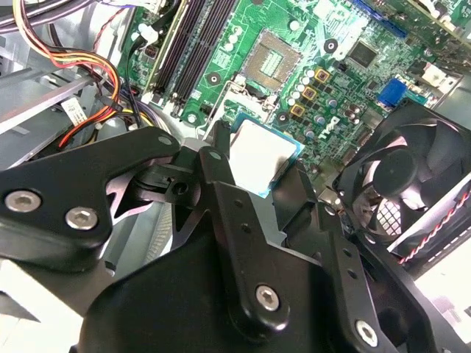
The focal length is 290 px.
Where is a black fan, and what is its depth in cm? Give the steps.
Location: (412, 170)
Edge pixels: (350, 217), (452, 122)
Size in the image = sqrt((452 - 350)^2 + (217 - 122)^2) = 139 px
Physical size: about 9.3 cm
Distance from the camera = focal length * physical size / size in the image = 290 * 9.3 / 139 = 19.4 cm
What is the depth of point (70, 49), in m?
0.21
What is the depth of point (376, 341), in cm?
6.5
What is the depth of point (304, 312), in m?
0.07
